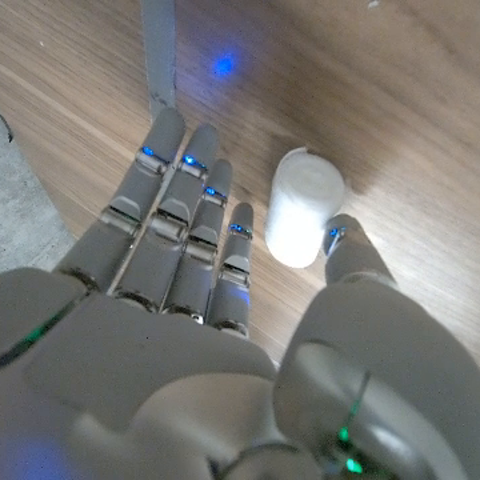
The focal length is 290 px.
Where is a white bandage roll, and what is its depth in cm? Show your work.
Location: (308, 186)
Endpoints: (274, 256), (323, 159)
Size in the image = sqrt((323 - 274)^2 + (256 - 159)^2) = 109 px
True size ≈ 5.4 cm
Distance from the camera = focal length * true size / size in the image = 290 * 5.4 / 109 = 14.4 cm
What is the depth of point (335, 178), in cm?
13.5
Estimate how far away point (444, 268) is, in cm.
15.5
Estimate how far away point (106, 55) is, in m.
0.17
